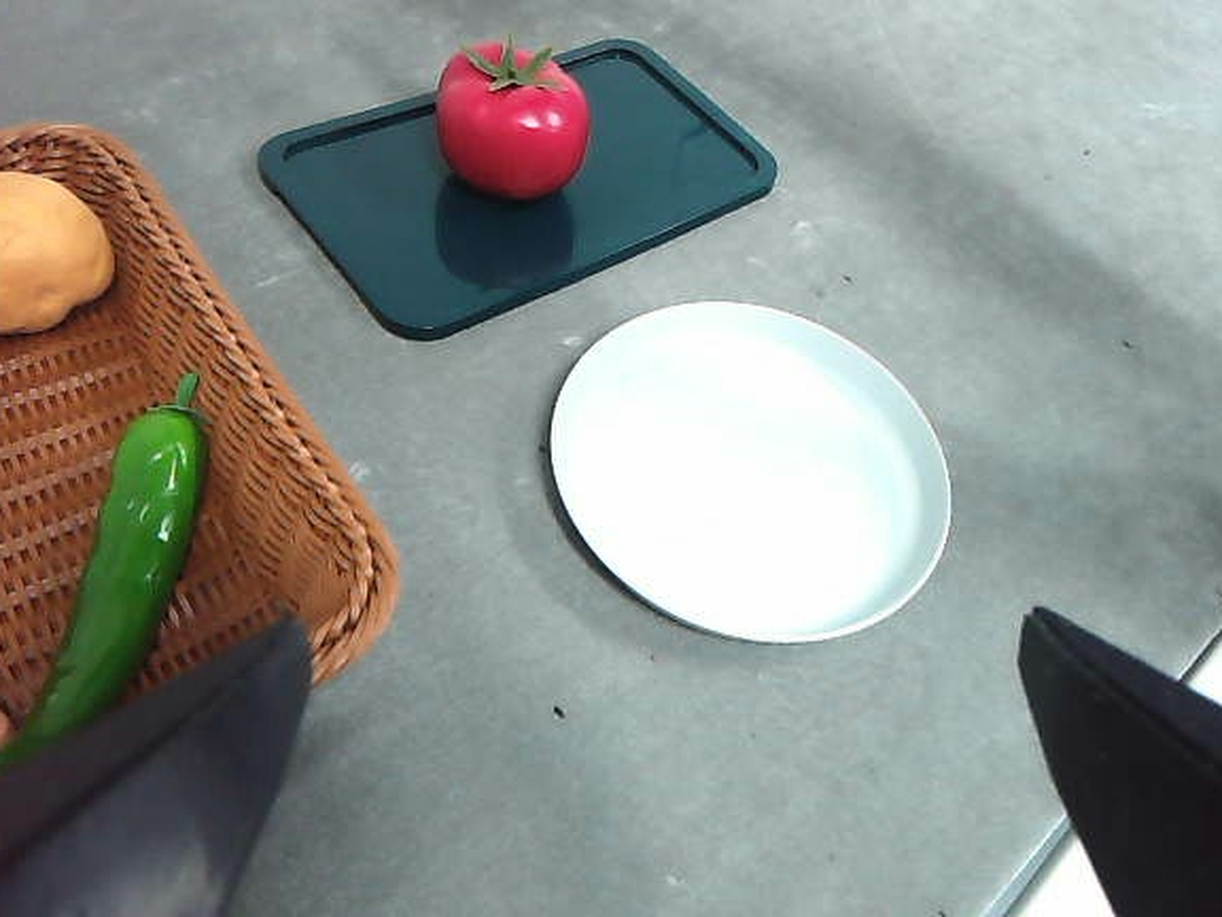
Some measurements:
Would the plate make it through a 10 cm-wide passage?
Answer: No.
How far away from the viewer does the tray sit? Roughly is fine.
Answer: 58 cm.
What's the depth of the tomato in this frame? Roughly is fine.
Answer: 49 cm.
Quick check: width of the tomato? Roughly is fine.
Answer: 8 cm.
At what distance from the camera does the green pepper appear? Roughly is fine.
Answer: 34 cm.
